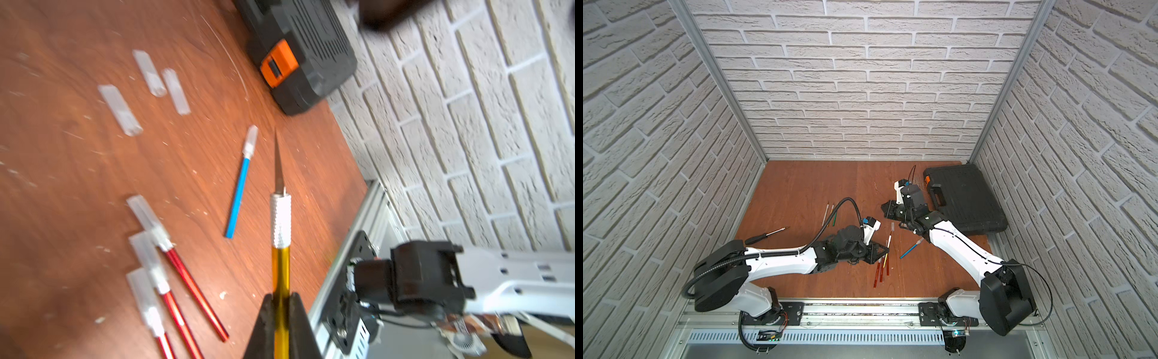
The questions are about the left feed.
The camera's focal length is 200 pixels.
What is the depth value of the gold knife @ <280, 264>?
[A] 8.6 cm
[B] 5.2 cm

[A] 8.6 cm

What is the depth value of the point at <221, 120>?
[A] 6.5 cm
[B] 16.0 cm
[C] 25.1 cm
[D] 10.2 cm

[C] 25.1 cm

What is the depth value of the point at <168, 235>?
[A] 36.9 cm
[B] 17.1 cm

[B] 17.1 cm

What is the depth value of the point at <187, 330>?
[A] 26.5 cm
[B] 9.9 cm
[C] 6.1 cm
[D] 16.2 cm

[D] 16.2 cm

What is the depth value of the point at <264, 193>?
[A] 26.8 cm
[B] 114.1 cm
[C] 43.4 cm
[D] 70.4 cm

[A] 26.8 cm

